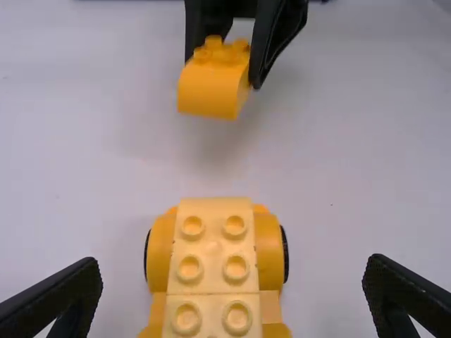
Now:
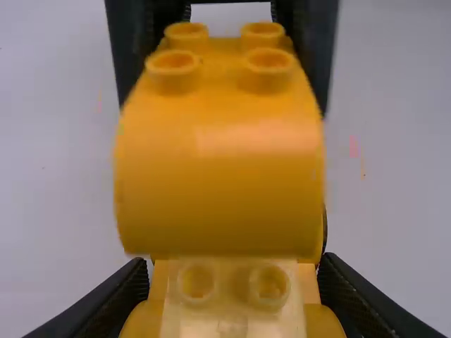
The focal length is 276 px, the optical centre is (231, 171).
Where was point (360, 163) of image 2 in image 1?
[329, 198]
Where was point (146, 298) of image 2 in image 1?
on the gripper
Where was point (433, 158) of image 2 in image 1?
[392, 193]
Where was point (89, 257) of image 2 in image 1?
hidden
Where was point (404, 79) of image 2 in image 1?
[373, 115]
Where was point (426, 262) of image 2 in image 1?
hidden
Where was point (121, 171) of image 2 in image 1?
moved
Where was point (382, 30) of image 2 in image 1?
[358, 65]
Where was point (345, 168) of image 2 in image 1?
[316, 203]
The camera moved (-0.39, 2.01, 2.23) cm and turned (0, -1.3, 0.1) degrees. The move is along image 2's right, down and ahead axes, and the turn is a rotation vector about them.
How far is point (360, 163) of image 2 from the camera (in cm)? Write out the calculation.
Same point in image 1: (329, 198)
Lens distortion: small
With the camera's turn undone = (329, 198) rotated by (0, 1.3, -0.1) degrees = (336, 198)
Parallax in y = 198 - 163 = 35 px
Pixels from centre = 198 - 171 = 27 px
Depth = (focal length * move down - pixels from centre * move ahead) / parallax = (276 * 2.01 - 27 * 2.23) / 35 = (554.76 - 60.21) / 35 = 494.55 / 35 = 14.1 cm
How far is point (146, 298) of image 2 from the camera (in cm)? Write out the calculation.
Same point in image 1: it moves with the camera, so can't triangulate
Depth by eye: about 8.9 cm
